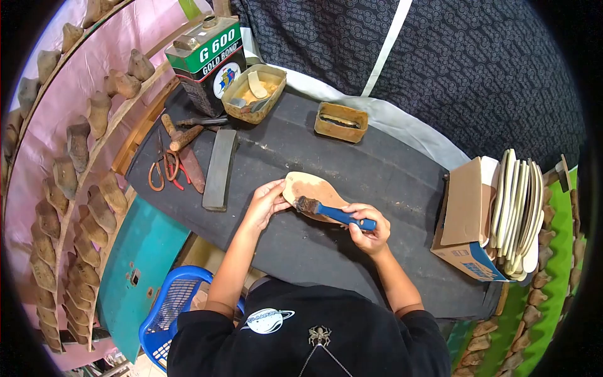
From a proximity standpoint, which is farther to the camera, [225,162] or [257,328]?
[225,162]

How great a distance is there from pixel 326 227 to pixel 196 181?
32.6cm

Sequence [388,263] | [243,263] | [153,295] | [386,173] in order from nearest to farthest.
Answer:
[388,263]
[243,263]
[386,173]
[153,295]

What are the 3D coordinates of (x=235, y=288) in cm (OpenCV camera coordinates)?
(-12.2, 19.7, 33.9)

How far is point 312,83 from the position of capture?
2.094 feet

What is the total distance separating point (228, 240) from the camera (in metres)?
0.403

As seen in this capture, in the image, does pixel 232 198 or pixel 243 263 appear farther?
pixel 232 198

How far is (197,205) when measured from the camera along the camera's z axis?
0.418m

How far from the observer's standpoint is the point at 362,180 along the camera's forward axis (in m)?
0.497

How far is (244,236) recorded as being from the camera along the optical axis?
0.353 m

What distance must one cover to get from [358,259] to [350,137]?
11.49 inches

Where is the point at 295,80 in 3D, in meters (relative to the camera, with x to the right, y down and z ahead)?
(-0.004, -0.415, 0.657)

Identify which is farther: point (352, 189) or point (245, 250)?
point (352, 189)

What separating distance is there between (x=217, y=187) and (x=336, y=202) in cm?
25.8

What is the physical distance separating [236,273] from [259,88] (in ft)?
1.599

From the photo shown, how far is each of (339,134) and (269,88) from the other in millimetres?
259

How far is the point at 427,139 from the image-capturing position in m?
0.677

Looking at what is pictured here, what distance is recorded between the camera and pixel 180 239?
2.053 feet

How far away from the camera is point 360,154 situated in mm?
493

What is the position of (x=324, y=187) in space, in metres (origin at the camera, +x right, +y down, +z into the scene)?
(0.060, -0.004, 0.409)

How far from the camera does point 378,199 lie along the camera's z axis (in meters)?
0.486

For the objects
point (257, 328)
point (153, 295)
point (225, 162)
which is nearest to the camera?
point (257, 328)

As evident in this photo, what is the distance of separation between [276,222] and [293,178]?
0.103 metres
